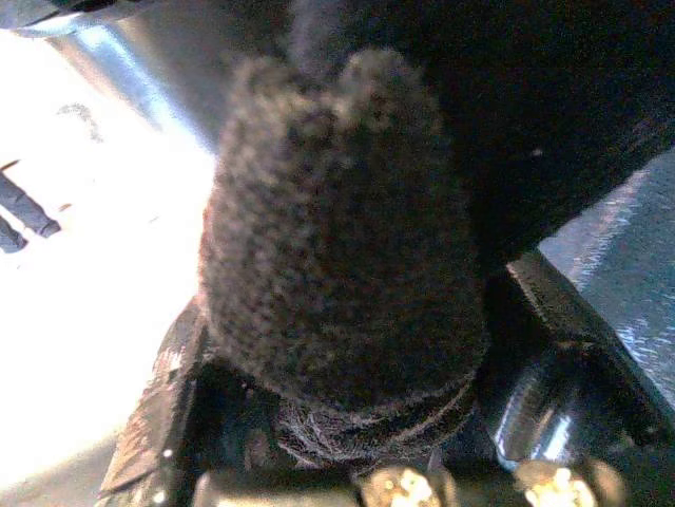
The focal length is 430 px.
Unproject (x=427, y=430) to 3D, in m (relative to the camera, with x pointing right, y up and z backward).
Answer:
(0.015, -0.030, -0.070)

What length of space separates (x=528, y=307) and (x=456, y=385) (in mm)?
16

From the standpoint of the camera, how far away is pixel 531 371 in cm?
6.2

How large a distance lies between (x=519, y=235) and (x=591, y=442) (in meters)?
0.033

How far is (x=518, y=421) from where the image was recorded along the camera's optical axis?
65mm

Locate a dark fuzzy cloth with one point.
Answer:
(339, 244)

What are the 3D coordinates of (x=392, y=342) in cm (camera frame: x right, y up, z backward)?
(0.7, -1.2, -5.5)

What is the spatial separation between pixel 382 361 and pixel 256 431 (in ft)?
0.082

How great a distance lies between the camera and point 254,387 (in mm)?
65

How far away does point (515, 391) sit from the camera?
6.4cm

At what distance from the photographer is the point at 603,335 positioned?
2.40 inches

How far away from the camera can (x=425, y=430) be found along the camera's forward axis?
70 millimetres

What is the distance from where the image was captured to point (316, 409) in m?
0.059

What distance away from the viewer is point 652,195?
5.71 inches
